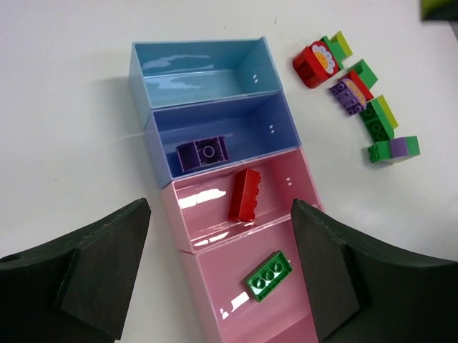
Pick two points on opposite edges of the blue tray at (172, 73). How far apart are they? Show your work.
Physical size ~ 17.6 cm
Opposite edges: (131, 87), (268, 51)
Size in the image = sqrt((268 - 131)**2 + (87 - 51)**2) = 142 px
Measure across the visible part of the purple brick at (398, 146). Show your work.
Physical size ~ 3.2 cm
Opposite edges: (397, 137), (400, 156)
Size in the image = sqrt((400 - 397)**2 + (156 - 137)**2) = 19 px
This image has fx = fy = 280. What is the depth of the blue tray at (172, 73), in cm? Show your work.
Depth = focal length * physical size / size in the image = 280 * 17.6 / 142 = 34.7 cm
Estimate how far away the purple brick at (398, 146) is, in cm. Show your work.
Depth = focal length * physical size / size in the image = 280 * 3.2 / 19 = 47.2 cm
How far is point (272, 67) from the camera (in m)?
0.352
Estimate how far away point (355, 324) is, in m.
0.076
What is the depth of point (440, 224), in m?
0.537
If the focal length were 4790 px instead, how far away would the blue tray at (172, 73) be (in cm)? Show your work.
Depth = focal length * physical size / size in the image = 4790 * 17.6 / 142 = 593.7 cm
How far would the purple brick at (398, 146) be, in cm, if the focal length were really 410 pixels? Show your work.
Depth = focal length * physical size / size in the image = 410 * 3.2 / 19 = 69.1 cm
